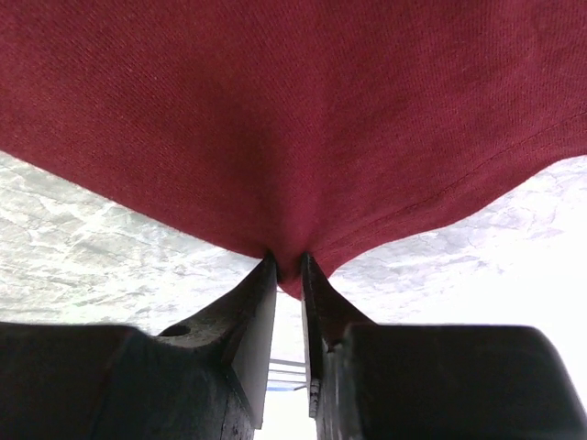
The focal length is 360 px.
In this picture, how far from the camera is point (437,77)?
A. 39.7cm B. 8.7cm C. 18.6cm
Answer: B.
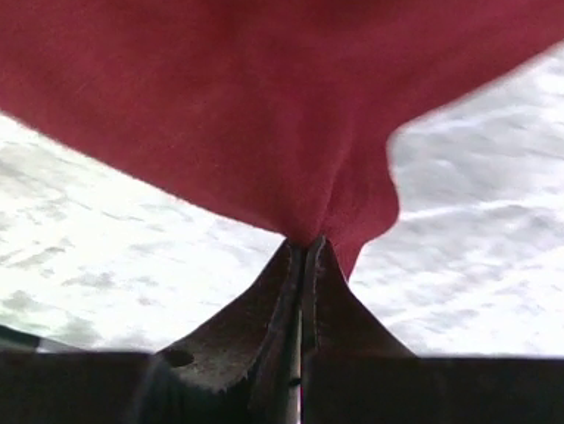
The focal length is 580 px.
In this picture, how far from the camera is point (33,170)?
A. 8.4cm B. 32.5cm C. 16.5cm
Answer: C.
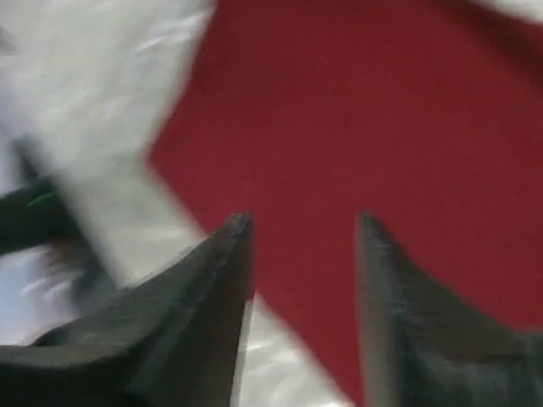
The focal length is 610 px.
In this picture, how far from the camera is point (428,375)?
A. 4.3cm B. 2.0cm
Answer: A.
